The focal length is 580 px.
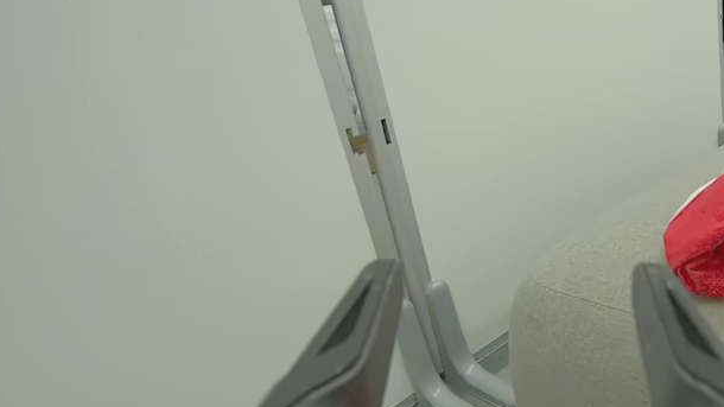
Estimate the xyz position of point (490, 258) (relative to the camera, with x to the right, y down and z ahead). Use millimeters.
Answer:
(213, 90, 948)

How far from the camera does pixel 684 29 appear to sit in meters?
1.151

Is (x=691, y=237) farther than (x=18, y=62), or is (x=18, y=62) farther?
(x=18, y=62)

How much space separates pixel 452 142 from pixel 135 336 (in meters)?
0.488

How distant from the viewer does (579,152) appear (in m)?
1.025

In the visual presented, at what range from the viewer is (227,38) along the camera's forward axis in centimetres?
72.1

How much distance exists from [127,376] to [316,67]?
1.388 ft

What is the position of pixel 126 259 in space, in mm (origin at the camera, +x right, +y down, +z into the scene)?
(-246, 62, 688)

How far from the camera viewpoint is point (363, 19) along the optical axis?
0.797 meters

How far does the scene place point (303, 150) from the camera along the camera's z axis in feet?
2.551

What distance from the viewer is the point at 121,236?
2.240 ft

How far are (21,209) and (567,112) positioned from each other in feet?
2.603

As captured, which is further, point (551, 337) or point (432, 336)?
point (432, 336)

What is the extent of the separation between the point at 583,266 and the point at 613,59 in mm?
624

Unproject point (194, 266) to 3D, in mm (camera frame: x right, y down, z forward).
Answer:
(-187, 74, 722)

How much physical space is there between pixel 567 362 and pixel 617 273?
0.104 m

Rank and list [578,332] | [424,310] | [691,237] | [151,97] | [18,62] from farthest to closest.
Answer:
1. [424,310]
2. [151,97]
3. [18,62]
4. [578,332]
5. [691,237]

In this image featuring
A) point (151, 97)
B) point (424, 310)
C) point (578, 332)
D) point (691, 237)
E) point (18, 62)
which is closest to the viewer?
point (691, 237)

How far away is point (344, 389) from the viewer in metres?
0.079

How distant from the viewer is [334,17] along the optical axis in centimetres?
78.6

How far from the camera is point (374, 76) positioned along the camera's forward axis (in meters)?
0.814

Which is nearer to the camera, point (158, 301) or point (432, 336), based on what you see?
point (158, 301)

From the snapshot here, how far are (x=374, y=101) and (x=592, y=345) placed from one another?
0.451 metres
